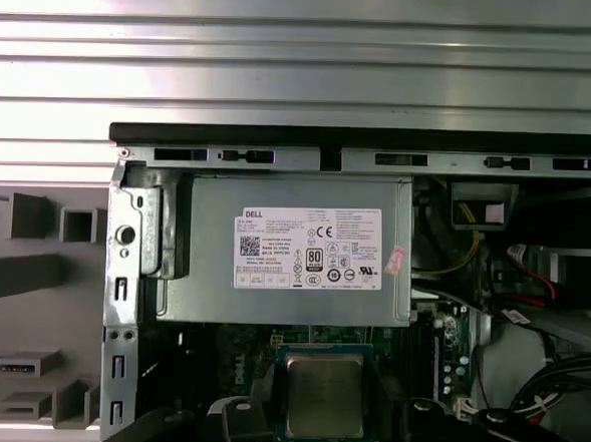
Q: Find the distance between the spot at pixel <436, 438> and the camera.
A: 3.7in
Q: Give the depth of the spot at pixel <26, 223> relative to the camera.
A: 13.4in
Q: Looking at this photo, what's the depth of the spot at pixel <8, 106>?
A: 14.8in
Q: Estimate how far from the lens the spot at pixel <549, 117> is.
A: 14.5in
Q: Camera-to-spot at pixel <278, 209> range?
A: 8.3in
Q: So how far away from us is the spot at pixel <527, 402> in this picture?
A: 11.8in
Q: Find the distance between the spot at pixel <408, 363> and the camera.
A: 13.5in
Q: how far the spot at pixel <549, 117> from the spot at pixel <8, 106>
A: 20.2in
